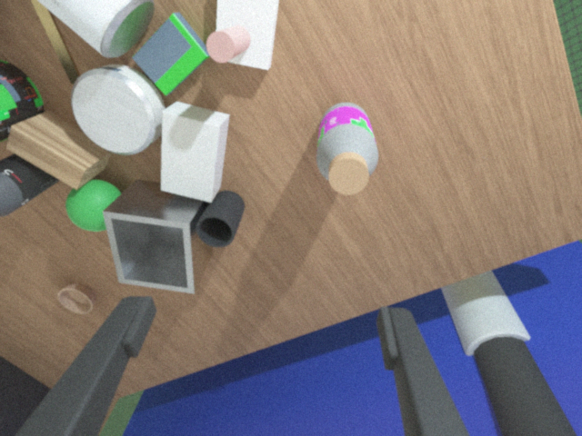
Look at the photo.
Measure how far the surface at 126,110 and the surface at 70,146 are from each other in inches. 3.3 in
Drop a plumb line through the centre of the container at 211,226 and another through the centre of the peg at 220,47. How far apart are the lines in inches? 7.3 in
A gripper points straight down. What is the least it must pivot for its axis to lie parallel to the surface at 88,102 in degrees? 90°
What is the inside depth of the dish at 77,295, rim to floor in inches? 0.6 in
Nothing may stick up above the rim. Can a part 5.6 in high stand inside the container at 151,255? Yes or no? no
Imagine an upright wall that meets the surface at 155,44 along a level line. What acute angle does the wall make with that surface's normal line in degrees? 0°
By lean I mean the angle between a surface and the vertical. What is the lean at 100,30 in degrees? 81°
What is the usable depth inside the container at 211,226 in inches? 2.2 in
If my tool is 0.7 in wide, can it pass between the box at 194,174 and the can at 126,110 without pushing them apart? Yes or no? no
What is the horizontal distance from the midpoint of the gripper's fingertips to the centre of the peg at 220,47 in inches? 3.3 in
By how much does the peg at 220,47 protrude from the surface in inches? 2.4 in
